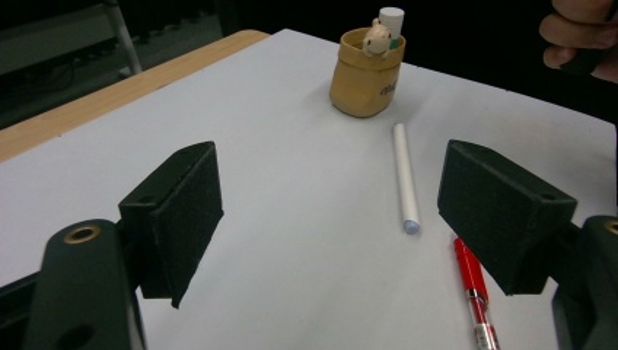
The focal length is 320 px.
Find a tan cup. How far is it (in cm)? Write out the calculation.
Position in the image: (366, 76)
Endpoints: (335, 65), (395, 80)
Size in the image = √((395 - 335)² + (80 - 65)²) = 62 px
Real size ≈ 6.8 cm
Distance = focal length · real size / size in the image = 320 · 6.8 / 62 = 35.1 cm
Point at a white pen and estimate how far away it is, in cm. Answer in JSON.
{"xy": [403, 156], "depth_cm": 31.4}
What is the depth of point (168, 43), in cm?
213.0
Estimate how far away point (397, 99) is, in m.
0.406
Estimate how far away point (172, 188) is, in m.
0.078
